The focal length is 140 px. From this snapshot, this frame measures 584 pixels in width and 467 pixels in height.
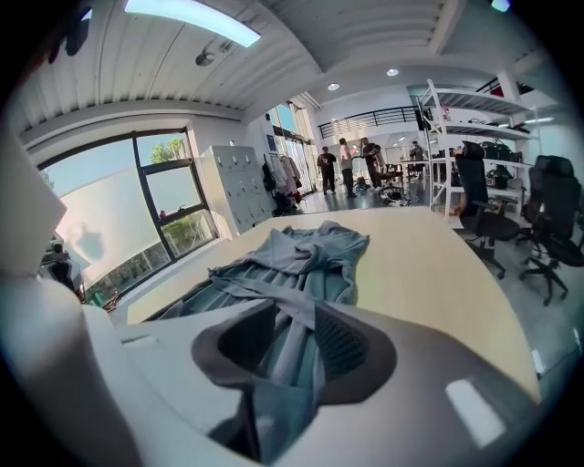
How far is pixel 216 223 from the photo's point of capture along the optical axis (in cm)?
231.4

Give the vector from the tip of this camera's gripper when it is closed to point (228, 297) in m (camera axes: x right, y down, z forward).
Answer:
(-0.149, 0.103, 0.185)

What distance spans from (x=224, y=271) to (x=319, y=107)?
26.942 ft

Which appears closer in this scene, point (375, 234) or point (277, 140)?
point (375, 234)

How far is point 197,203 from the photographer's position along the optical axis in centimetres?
213.0

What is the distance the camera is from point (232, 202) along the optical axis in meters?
1.966

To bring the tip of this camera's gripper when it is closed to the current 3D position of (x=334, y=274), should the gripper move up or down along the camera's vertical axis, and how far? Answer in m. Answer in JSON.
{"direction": "down", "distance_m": 0.037}

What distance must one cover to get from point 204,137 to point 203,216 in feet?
4.725

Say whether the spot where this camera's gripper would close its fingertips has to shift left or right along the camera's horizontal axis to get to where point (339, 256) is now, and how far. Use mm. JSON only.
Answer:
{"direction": "right", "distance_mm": 112}

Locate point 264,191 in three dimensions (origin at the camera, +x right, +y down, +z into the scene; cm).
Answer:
(-57.5, -78.0, 254.9)

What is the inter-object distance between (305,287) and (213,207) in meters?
2.424

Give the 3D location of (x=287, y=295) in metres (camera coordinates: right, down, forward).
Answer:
(-0.011, 0.113, 0.231)

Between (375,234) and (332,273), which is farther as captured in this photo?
(375,234)

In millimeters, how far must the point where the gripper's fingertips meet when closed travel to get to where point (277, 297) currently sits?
142

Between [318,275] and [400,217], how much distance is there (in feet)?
1.589

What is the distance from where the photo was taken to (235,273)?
376 mm

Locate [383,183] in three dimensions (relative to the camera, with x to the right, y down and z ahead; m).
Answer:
(2.587, -1.408, 3.431)

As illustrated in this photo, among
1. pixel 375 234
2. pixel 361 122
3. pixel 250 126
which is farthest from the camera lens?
pixel 361 122

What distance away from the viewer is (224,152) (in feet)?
5.919

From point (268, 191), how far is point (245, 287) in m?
3.152

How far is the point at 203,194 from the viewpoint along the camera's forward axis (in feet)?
7.072

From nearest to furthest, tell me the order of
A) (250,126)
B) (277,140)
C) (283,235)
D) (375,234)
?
1. (375,234)
2. (283,235)
3. (250,126)
4. (277,140)

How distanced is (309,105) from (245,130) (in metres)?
5.092

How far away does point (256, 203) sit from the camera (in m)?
2.397

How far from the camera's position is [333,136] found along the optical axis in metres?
5.673

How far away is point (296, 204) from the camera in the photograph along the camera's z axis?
399.5cm

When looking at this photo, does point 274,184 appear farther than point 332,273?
Yes
